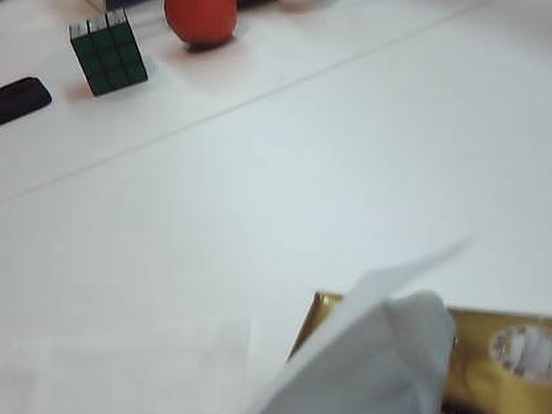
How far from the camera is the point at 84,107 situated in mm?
591

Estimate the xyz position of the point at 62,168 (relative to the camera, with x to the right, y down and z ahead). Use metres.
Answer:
(-0.173, -0.031, 0.492)

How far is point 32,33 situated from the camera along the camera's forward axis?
86.4 cm

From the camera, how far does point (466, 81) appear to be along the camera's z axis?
0.458 metres

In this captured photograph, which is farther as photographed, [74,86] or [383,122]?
[74,86]

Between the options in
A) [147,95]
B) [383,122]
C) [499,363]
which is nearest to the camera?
[499,363]

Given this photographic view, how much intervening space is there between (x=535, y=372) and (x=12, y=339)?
272 mm

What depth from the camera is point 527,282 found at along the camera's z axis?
0.928 feet

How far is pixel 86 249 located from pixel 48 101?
293 millimetres

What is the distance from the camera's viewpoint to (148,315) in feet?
1.054

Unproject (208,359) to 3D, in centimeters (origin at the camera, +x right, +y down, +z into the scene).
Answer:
(-3.2, 7.3, 28.6)

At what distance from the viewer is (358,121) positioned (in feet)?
1.462

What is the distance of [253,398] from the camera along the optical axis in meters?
0.261

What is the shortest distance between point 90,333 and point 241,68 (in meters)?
0.337

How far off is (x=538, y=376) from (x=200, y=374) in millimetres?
156

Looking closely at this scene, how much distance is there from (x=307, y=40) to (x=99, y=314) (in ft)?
1.224

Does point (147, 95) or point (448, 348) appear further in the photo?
point (147, 95)

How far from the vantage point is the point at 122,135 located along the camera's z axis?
51.9cm

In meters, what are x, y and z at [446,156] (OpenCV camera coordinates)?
(0.107, -0.031, 0.383)

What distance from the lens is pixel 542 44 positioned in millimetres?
479

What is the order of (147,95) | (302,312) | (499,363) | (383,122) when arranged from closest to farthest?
(499,363), (302,312), (383,122), (147,95)

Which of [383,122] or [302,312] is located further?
[383,122]

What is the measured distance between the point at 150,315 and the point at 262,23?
1.447ft
